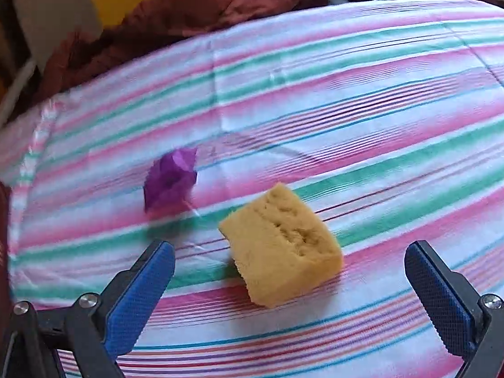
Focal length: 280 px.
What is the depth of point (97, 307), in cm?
6.1
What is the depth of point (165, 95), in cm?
30.8
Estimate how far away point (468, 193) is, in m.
0.191
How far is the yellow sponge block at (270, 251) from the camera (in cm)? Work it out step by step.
Physical size ~ 5.9 cm
Opposite edges: (238, 272), (321, 220)
Size in the image = sqrt((321 - 238)**2 + (272 - 220)**2) = 98 px
Depth = focal length * physical size / size in the image = 280 * 5.9 / 98 = 16.9 cm
